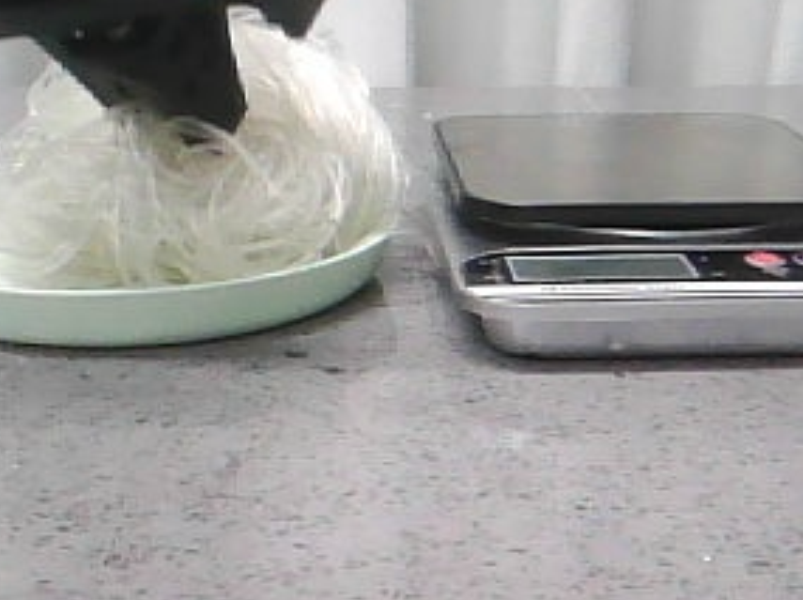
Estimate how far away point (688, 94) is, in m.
0.914
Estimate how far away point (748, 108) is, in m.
0.900
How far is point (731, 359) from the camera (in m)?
0.395
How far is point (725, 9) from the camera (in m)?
0.897
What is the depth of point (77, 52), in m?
0.364
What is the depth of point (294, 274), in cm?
41.6
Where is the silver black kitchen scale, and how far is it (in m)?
(666, 235), 0.433 m
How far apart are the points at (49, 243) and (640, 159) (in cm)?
55.5
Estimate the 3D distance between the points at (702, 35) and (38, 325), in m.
0.643
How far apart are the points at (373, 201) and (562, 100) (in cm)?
42.9
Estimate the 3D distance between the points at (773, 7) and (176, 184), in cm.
56.8
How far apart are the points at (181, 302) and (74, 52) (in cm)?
7.4
